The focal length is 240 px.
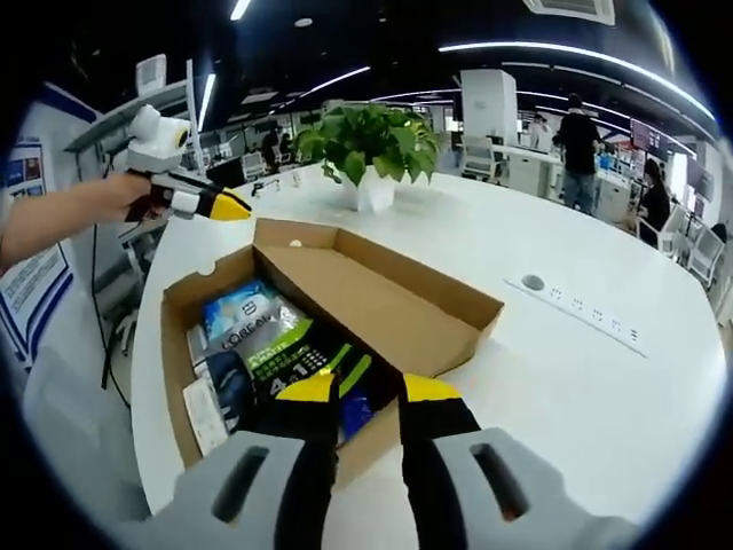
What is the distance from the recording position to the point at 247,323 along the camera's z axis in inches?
9.43

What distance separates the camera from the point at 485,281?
1.123 feet

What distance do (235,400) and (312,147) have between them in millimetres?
567

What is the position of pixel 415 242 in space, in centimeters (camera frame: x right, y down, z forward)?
(9.3, -5.6, 46.5)

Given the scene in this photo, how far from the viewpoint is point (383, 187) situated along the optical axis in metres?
0.61

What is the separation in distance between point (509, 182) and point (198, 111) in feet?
20.52

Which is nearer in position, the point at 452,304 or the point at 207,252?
the point at 452,304

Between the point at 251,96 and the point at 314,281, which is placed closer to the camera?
the point at 314,281

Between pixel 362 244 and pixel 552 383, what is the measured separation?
325 mm

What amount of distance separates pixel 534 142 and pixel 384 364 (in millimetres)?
5546

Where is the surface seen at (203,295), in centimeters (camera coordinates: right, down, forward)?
(-23.0, 3.4, 28.1)

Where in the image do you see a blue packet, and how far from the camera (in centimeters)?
(226,309), 28.6 centimeters

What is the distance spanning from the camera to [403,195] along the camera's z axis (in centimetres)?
74.1

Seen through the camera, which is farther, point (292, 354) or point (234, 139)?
point (234, 139)

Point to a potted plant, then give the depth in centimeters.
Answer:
(372, 143), 49.4 centimeters

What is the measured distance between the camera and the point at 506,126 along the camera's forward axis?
3.79 meters

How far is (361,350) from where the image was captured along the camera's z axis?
0.17 meters

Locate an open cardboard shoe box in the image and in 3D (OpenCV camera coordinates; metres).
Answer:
(378, 298), at (0.012, 0.030, 0.263)

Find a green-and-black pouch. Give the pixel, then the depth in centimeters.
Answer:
[308, 355], 18.2 centimeters

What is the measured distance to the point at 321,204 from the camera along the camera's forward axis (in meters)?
0.74

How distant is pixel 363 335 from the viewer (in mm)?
172

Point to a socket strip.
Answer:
[573,304]
